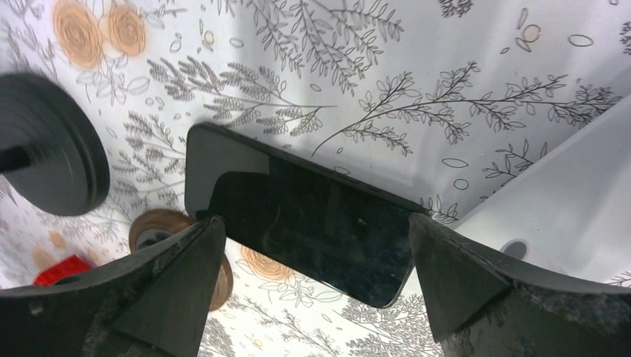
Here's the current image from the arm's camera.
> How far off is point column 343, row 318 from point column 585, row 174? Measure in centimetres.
My estimate is 15.9cm.
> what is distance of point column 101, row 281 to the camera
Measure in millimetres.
Around 73mm.
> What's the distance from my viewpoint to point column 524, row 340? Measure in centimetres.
Around 6.6cm.
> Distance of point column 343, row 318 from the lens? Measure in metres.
About 0.217m from the camera.
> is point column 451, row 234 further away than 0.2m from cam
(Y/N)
N
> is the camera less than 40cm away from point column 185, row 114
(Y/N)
Y
